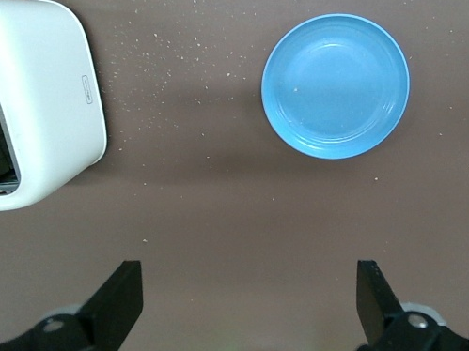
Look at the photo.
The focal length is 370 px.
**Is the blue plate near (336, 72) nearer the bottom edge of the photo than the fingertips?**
no

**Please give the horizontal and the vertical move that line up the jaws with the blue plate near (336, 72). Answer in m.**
0.096 right; 0.112 up

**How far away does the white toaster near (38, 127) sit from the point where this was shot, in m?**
0.376

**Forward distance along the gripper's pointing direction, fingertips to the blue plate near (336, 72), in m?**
0.345

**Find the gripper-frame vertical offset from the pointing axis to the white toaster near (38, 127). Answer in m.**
0.047 up

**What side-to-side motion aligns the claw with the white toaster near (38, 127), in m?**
0.235 left

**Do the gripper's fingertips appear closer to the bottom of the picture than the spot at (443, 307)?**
no

